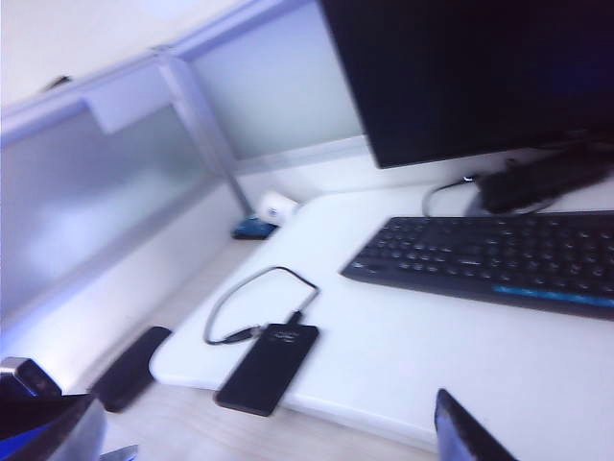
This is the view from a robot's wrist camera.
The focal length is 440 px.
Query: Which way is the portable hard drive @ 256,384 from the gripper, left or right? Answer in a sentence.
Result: The side of the gripper that the portable hard drive @ 256,384 is on is the left.
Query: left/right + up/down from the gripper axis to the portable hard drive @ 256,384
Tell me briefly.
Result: Move 5.7 cm to the left and 30.9 cm down.
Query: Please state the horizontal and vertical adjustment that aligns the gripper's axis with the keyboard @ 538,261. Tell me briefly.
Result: It's 23.2 cm to the right and 17.9 cm down.
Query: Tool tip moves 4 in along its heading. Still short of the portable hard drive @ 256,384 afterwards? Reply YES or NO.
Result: YES
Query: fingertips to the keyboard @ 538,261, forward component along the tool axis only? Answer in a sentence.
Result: The fingertips would draw level with the keyboard @ 538,261 after a forward move of 30.4 cm.
